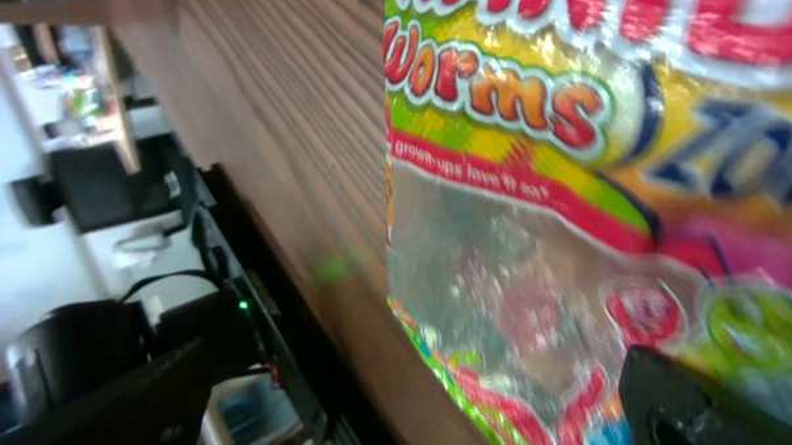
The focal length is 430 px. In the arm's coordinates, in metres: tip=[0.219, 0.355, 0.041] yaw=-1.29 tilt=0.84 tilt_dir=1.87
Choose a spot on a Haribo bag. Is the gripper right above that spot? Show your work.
Haribo bag: pixel (614, 99)
Going straight down, the gripper lands at: (491, 313)
Error right in the image ≈ 0.023 m
Error up in the image ≈ 0.059 m
Image right, in the arm's axes = (cos(yaw), sin(yaw)) = (cos(-1.29), sin(-1.29)) = (0.277, -0.961)
Image up, in the arm's axes = (-sin(yaw), cos(yaw)) = (0.961, 0.277)
Move = error right × image right + error up × image up = 0.023 × (0.277, -0.961) + 0.059 × (0.961, 0.277) = (0.063, -0.006) m
Goal = tip + move = (0.219, 0.355) + (0.063, -0.006) = (0.282, 0.349) m
Distance to move = √(0.063² + (-0.006)²) = 0.063 m
Lined up (within 0.02 m)? 0.063 ≥ 0.02, so no
